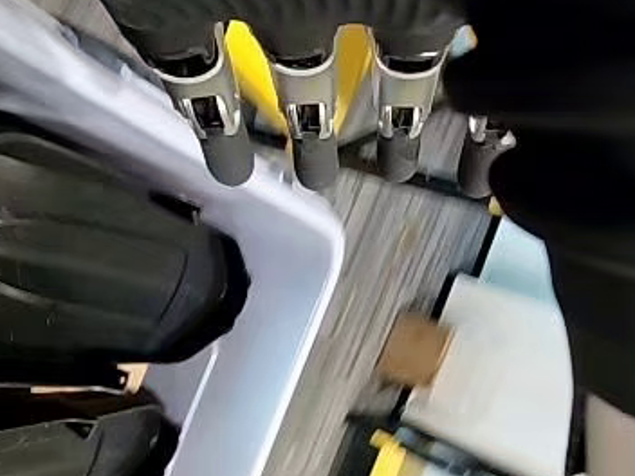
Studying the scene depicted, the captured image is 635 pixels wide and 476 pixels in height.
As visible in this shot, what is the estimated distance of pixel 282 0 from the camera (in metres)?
0.091

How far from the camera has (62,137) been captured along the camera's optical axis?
39.2cm

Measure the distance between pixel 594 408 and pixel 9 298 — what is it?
38.0 cm

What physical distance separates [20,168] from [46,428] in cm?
16.9

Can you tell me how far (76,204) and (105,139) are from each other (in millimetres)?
50

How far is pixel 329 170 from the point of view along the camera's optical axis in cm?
18.9

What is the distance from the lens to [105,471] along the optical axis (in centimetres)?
45.3

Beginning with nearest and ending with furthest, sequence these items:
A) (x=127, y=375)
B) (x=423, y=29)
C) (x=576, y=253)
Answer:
(x=576, y=253) → (x=423, y=29) → (x=127, y=375)

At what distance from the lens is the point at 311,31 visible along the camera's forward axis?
0.103 m

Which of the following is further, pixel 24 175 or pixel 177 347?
pixel 177 347

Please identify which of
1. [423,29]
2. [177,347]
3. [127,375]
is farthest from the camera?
[177,347]

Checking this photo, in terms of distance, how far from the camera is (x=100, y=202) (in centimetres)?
40.9

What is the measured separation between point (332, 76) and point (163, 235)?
0.341 metres

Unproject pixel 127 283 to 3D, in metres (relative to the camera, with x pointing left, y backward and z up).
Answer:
(0.148, -0.448, -0.037)

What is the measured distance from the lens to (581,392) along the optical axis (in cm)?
6.4

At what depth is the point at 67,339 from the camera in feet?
1.329

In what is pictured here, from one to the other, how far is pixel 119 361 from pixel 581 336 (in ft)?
1.397

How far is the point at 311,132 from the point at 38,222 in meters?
0.272

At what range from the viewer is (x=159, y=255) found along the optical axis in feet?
1.546

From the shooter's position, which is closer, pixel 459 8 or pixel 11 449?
pixel 459 8

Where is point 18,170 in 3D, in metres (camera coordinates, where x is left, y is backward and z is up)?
(0.179, -0.357, 0.039)

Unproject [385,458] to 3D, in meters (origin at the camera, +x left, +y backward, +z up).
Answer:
(-0.170, -1.360, -0.558)
